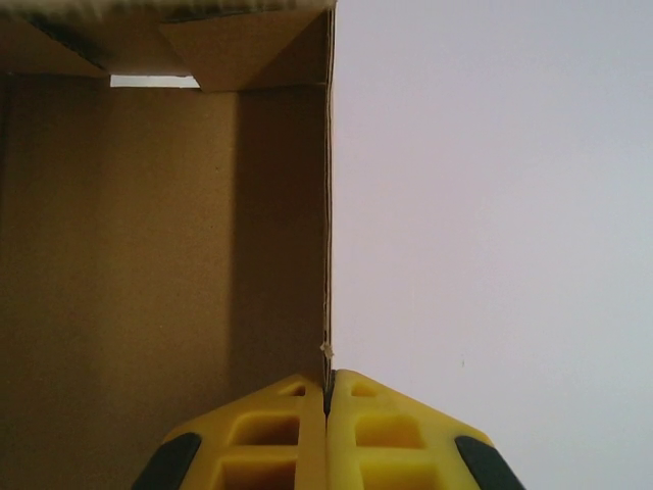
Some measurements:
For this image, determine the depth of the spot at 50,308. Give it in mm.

Somewhere near 128 mm.

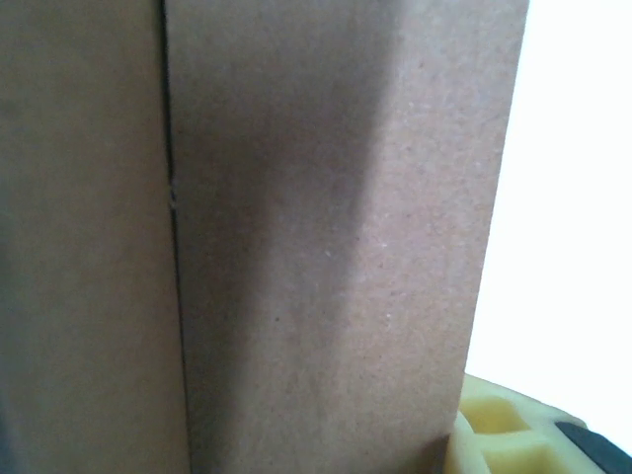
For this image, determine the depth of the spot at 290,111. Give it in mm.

Somewhere near 43 mm.

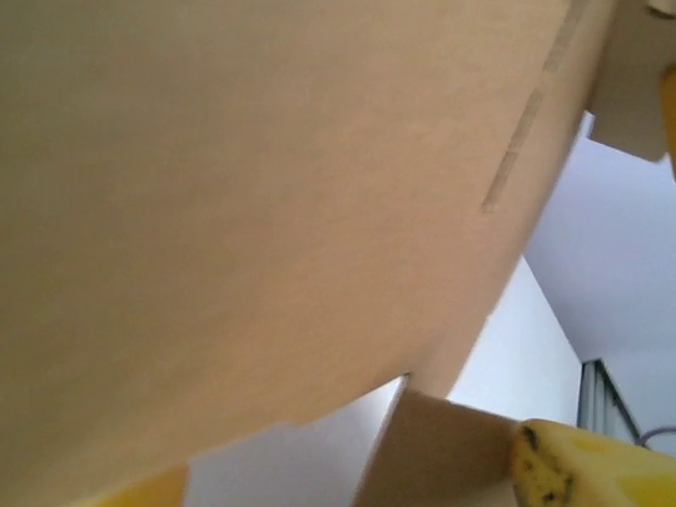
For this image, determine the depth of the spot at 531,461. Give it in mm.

Somewhere near 97 mm.

